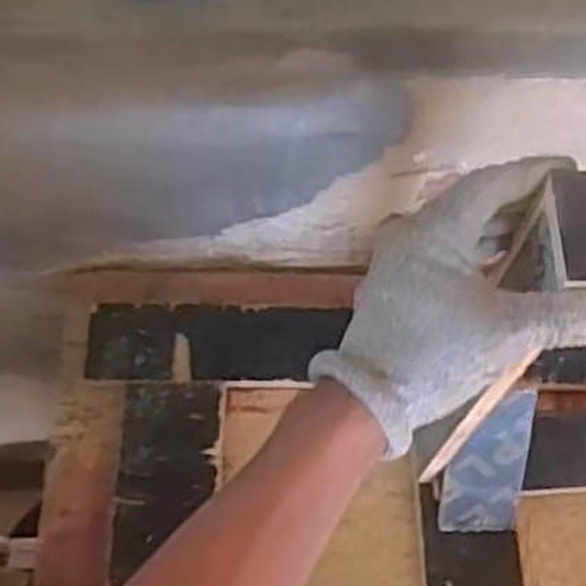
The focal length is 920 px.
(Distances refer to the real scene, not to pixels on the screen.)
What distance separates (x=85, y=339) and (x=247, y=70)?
32.5 centimetres

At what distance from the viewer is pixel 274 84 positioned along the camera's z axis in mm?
615

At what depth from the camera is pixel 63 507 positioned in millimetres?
762

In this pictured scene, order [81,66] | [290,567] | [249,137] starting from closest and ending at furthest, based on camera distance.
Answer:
[290,567], [81,66], [249,137]

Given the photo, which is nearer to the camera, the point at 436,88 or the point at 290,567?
the point at 290,567

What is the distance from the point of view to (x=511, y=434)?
0.710 metres

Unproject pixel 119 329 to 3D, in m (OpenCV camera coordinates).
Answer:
(-0.152, 0.031, 0.816)

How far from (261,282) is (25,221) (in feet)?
0.712

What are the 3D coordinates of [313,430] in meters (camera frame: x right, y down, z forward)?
(0.009, 0.058, 0.399)

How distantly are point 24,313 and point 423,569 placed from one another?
44.7 centimetres

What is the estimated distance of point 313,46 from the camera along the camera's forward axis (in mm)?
586

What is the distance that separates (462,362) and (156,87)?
1.006 ft

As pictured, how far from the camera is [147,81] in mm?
603

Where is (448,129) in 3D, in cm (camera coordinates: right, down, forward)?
(11.3, -11.9, 65.7)

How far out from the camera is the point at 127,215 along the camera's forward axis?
2.502 feet

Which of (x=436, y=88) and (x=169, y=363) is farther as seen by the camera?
(x=169, y=363)

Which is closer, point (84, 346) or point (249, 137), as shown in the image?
point (249, 137)

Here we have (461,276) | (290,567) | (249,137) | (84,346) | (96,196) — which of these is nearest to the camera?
(290,567)

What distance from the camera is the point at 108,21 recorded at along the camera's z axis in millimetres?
568

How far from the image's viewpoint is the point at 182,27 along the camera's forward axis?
0.566m

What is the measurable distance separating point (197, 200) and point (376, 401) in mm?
371

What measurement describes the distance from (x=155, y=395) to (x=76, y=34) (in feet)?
1.079

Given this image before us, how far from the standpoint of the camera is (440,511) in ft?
2.466
